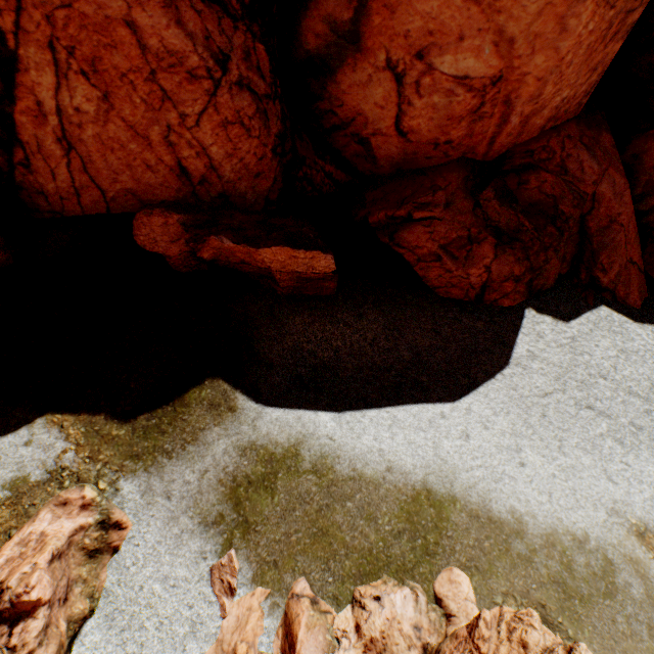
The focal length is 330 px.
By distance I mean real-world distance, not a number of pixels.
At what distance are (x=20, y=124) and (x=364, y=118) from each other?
11.5 m

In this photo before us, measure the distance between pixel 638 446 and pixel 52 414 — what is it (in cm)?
1610

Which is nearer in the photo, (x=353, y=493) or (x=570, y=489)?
(x=353, y=493)

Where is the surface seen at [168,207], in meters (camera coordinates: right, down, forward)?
(-4.76, -3.57, 9.80)

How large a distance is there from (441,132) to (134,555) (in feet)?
53.8

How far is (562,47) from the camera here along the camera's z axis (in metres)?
11.1

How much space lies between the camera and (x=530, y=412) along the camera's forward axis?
9.76 m

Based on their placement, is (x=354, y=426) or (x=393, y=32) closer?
(x=354, y=426)

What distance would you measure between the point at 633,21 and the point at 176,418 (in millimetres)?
20025

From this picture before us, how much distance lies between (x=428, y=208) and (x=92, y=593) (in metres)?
13.3

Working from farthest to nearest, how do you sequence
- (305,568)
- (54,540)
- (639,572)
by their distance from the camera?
(639,572), (305,568), (54,540)

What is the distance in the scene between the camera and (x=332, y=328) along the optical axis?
10.3m

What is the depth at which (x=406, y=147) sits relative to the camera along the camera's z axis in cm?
1374

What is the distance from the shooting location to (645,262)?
15086 millimetres

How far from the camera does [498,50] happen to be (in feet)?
37.0

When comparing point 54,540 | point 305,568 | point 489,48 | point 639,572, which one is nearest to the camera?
point 54,540

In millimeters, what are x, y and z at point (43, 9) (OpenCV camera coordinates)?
(-7412, -8293, 8547)

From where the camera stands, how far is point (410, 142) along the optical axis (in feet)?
44.4

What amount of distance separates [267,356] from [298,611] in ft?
18.7

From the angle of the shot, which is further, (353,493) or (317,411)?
(317,411)

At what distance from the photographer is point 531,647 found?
195 inches

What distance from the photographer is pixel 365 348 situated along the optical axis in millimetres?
10375

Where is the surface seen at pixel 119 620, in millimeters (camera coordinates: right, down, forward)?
(-3910, 5524, 6148)
